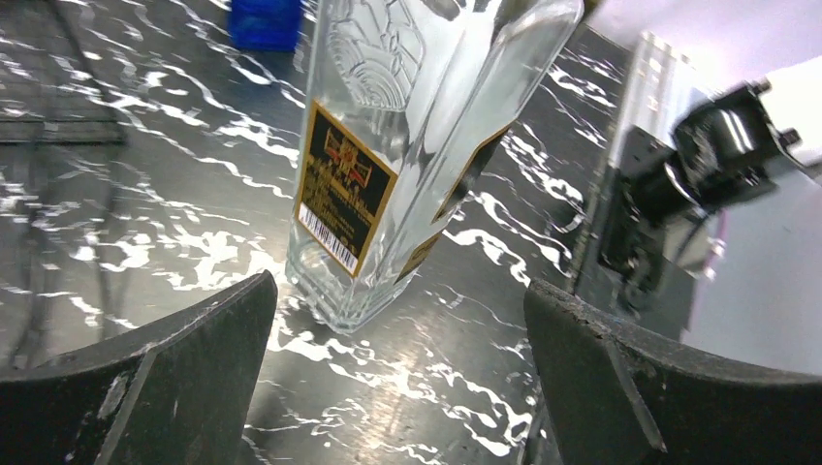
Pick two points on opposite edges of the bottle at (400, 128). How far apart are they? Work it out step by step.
True size ≈ 7.8 cm
Endpoints: (309, 69), (476, 177)
Size in pixels = √((476 - 309)² + (177 - 69)²) = 199 px
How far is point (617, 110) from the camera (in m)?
0.509
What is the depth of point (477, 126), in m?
0.142
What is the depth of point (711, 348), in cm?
41.4
